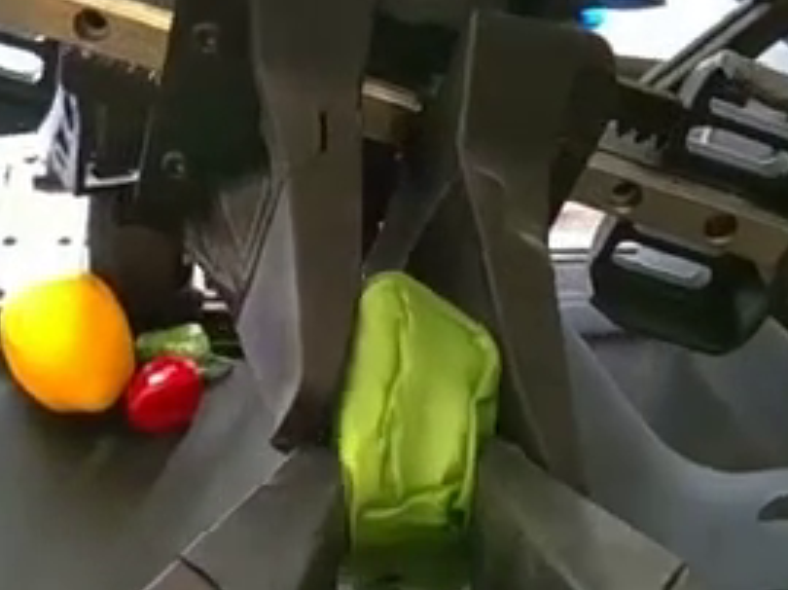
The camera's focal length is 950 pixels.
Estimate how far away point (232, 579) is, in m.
0.071
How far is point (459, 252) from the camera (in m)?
0.139
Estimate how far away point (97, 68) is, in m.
0.172
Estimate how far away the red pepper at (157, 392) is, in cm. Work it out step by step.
Actual size ≈ 3.4 cm
Edge pixels: (126, 392), (202, 392)
Apparent size = 202 − 126 = 76 px
Distance = focal length × actual size ÷ apparent size = 950 × 3.4 ÷ 76 = 42.5 cm
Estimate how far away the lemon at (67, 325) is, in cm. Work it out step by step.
Actual size ≈ 5.9 cm
Edge pixels: (67, 278), (67, 410)
Apparent size = 410 − 278 = 132 px
Distance = focal length × actual size ÷ apparent size = 950 × 5.9 ÷ 132 = 42.5 cm
